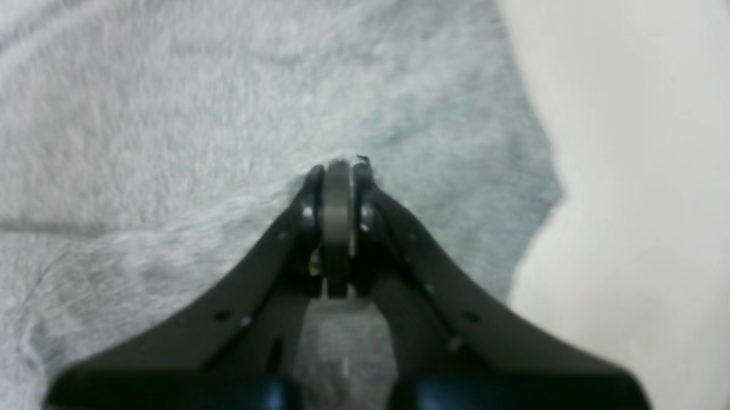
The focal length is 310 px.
Input: What is the Euclidean distance between pixel (424, 184) and pixel (31, 299)?
[A] 2.5 in [B] 1.4 in [C] 4.5 in [D] 8.1 in
Output: D
Input: What depth does the camera see pixel (231, 199) at?
[A] 37.6 in [B] 6.3 in [C] 11.5 in [D] 20.8 in
Output: B
Input: Quick one: depth of pixel (424, 184)?
[A] 6.5 in [B] 3.2 in [C] 4.6 in
Output: A
Input: Distance of pixel (231, 199) relative to pixel (483, 128)?
[A] 5.5 in [B] 9.9 in
Output: A
Input: Tell me how far into the scene pixel (483, 128) sits, measured from the camera.
[A] 6.8 in [B] 12.0 in
Output: A
